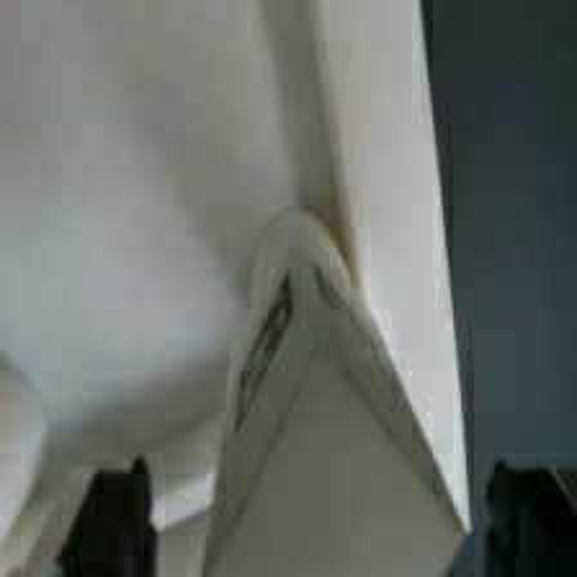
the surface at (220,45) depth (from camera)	13 centimeters.
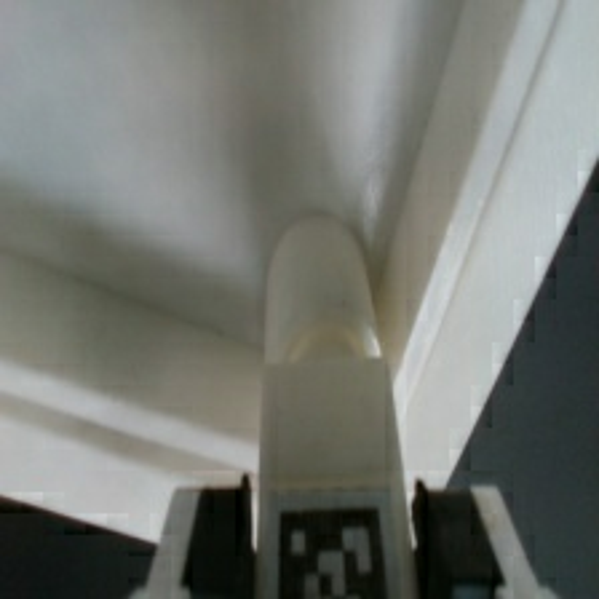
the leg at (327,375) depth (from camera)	8 centimeters.
